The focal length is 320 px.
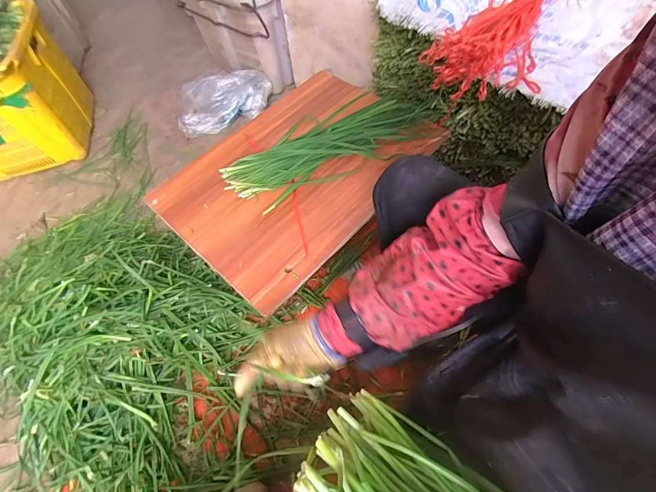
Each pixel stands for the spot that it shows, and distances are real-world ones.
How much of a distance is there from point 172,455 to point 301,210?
58.5 centimetres

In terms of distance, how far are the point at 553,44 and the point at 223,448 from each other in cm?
110.4

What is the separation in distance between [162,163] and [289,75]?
62.7cm

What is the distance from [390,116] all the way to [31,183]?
4.572 feet

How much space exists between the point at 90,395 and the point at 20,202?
3.233 ft

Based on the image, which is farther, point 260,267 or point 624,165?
point 260,267

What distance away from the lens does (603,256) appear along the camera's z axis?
207 millimetres

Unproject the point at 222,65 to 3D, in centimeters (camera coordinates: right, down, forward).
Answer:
(-53.3, -90.7, 163.3)

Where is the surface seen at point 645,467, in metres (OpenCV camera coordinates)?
(0.185, 0.130, 0.189)

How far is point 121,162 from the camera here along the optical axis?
49.24 inches

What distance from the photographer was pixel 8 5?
4.175 feet

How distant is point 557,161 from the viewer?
24.5cm

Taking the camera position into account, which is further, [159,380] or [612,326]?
[159,380]

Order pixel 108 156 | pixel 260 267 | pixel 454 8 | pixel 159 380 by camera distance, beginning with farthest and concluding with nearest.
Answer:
pixel 108 156, pixel 159 380, pixel 454 8, pixel 260 267

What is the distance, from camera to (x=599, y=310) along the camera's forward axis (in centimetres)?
21.5

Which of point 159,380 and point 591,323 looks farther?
point 159,380

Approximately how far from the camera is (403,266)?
0.379 metres

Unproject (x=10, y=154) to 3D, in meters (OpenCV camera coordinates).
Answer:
(-1.188, -0.344, 1.214)

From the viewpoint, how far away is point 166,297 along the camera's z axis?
29.99 inches

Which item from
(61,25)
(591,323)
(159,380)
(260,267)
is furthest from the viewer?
(61,25)

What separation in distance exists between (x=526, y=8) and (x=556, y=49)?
0.369 feet

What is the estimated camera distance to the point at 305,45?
115.3cm

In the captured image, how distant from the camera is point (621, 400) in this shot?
18.6cm
